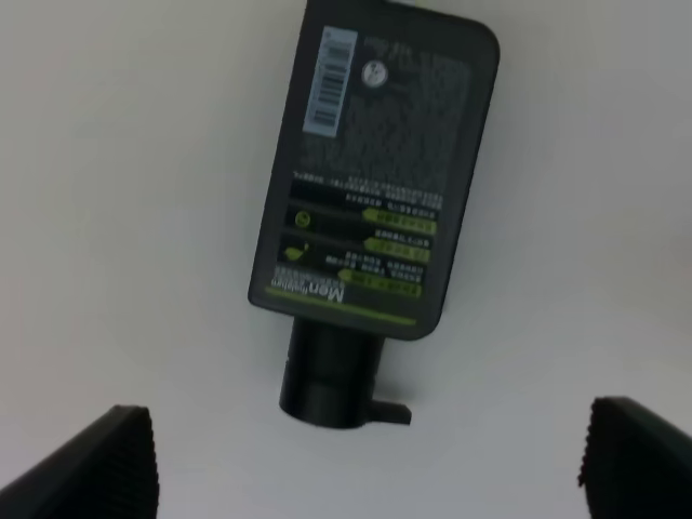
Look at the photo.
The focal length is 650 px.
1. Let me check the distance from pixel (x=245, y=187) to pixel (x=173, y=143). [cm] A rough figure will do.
About 3 cm, straight-line.
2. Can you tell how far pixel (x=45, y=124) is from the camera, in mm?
About 247 mm from the camera.
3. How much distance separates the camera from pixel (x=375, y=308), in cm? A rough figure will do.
Pixel (x=375, y=308) sits about 21 cm away.
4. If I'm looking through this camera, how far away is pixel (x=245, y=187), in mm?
It's about 247 mm away.
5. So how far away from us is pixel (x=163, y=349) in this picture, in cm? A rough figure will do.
25 cm.
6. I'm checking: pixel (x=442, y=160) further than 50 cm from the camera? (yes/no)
No
